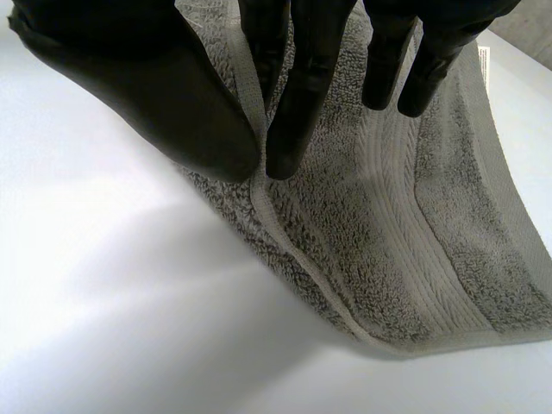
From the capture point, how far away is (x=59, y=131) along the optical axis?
261mm

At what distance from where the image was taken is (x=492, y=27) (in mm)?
615

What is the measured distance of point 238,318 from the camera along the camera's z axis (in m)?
0.209

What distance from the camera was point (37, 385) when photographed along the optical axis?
17.7cm

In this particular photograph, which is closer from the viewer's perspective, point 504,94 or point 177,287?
point 177,287

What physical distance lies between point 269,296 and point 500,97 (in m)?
0.428

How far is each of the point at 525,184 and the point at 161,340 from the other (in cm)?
35.9

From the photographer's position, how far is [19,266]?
0.207 m

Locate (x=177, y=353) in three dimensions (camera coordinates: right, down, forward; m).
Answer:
(-0.055, 0.086, 0.195)

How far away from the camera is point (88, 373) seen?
18.3cm

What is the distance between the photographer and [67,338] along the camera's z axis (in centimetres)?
19.0

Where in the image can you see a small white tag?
(482, 58)

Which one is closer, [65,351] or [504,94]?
[65,351]

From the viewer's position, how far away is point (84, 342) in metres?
0.191

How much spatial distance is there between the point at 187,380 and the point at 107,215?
119mm

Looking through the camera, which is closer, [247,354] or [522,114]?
[247,354]

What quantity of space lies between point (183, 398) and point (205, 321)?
0.139 ft

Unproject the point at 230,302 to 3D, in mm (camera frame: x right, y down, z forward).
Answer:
(-27, 62, 213)
